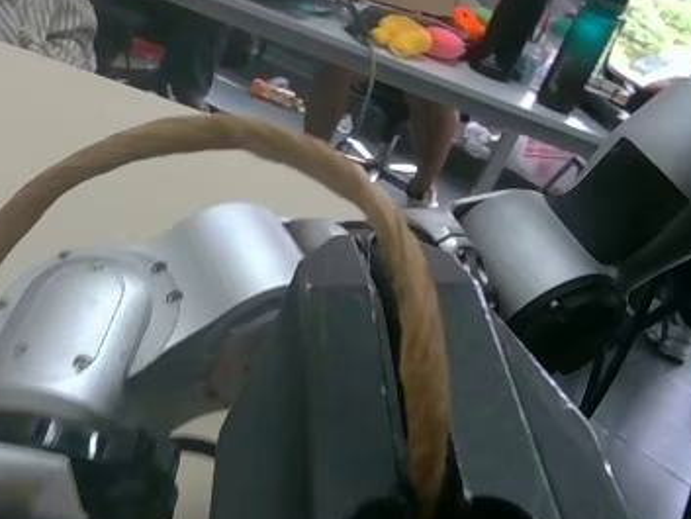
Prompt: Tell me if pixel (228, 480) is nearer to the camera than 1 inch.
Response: Nope.

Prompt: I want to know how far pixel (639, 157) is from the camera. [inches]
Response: Approximately 12.6 inches.

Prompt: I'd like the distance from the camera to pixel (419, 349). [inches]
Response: Approximately 2.6 inches.

